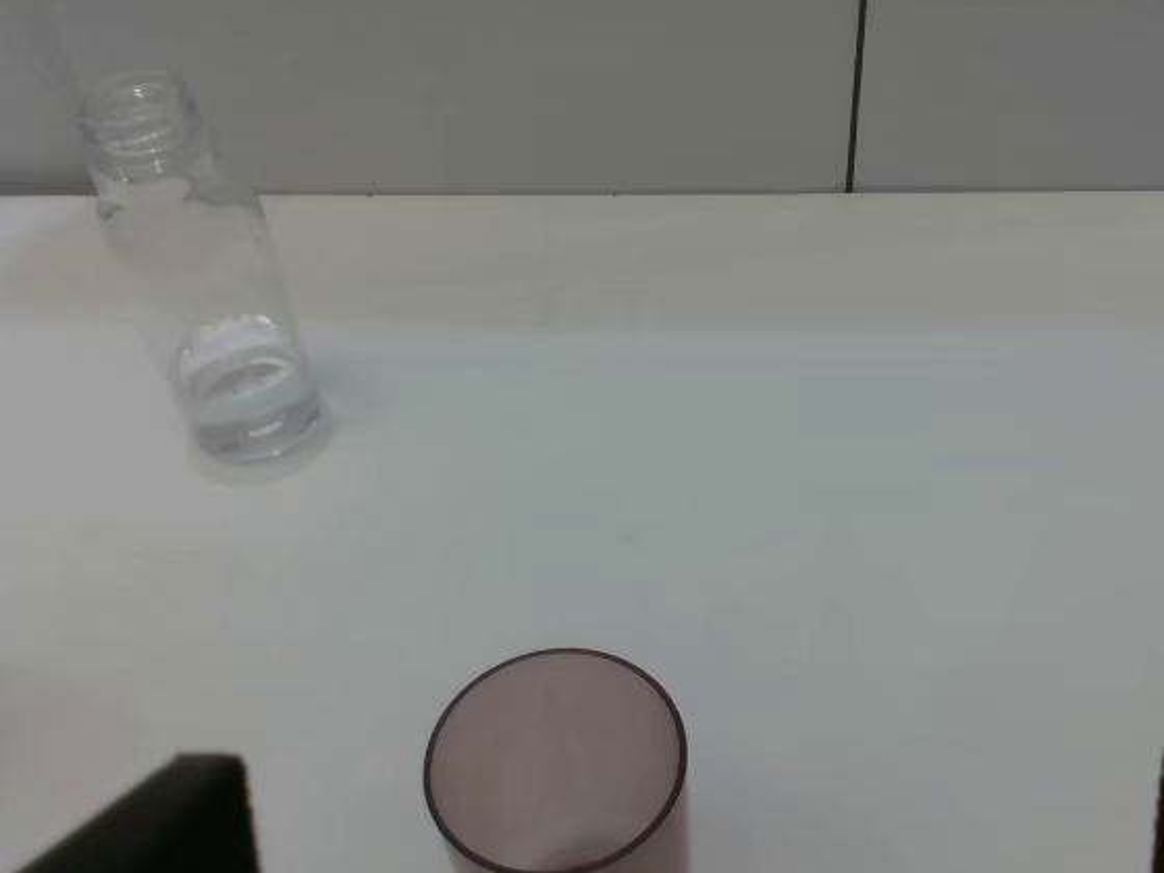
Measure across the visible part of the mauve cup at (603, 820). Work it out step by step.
Real span: about 6.0 cm
Edge pixels: (450, 850), (687, 804)
Span in pixels = sqrt((687 - 450)^2 + (850 - 804)^2) = 241 px
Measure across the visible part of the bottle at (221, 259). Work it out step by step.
Real span: about 5.9 cm
Edge pixels: (131, 293), (273, 240)
Span in pixels = sqrt((273 - 131)^2 + (293 - 240)^2) = 152 px
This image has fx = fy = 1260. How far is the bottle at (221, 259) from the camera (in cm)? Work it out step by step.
Distance = focal length * real span / span in pixels = 1260 * 5.9 / 152 = 48.9 cm
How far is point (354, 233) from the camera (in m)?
0.697
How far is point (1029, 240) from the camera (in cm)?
67.5
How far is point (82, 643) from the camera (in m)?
0.485
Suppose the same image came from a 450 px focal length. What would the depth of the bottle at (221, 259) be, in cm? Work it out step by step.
Distance = focal length * real span / span in pixels = 450 * 5.9 / 152 = 17.5 cm
